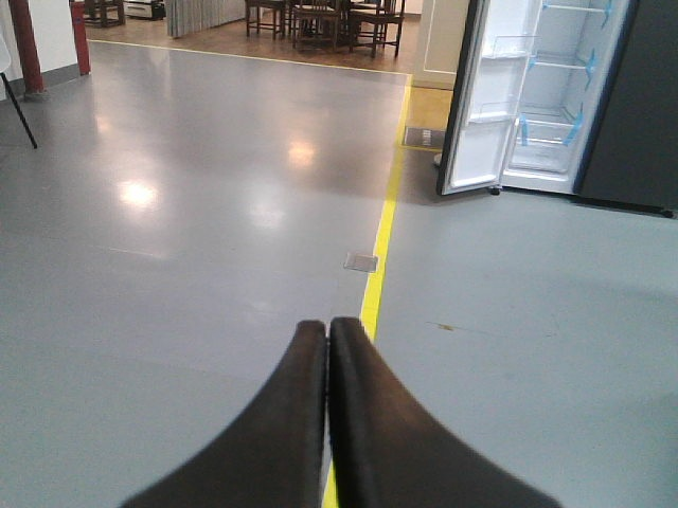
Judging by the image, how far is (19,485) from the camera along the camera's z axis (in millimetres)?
1075

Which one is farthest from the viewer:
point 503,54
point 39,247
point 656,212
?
point 656,212

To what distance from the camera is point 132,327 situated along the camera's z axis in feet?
5.05

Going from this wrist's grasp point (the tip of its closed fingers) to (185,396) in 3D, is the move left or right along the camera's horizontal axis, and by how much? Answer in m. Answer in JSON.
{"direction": "left", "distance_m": 0.350}

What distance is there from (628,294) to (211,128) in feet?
8.10

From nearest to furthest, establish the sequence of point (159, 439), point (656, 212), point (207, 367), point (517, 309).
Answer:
point (159, 439)
point (207, 367)
point (517, 309)
point (656, 212)

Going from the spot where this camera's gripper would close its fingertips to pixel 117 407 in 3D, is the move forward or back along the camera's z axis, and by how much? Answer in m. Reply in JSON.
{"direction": "forward", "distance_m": 1.150}

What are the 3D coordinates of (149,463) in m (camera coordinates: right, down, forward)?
(-0.380, 0.499, 1.140)

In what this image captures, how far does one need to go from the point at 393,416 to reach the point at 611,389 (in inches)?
62.52

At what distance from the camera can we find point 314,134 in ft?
10.91

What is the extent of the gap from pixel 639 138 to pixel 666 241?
484mm

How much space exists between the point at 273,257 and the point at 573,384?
1053 mm

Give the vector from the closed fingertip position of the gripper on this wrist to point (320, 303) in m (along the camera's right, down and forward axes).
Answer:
(-0.019, 0.202, 1.578)

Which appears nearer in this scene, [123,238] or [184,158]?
[123,238]

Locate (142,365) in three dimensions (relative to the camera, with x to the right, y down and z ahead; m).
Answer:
(-0.489, 0.357, 1.404)

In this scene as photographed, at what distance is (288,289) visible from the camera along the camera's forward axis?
1758 mm

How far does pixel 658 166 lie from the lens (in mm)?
2416

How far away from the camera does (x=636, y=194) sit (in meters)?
2.49

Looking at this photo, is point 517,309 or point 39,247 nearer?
point 517,309

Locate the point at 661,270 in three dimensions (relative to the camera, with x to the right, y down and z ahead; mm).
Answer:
(1285, 148, 2025)

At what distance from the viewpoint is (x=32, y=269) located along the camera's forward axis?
1787 mm

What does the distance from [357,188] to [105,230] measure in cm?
115.9

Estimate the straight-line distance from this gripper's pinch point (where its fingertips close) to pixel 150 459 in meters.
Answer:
1.19

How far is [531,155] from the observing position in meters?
2.63

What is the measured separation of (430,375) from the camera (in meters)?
1.43

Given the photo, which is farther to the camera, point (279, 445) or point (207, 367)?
point (207, 367)

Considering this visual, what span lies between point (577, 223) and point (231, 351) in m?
1.69
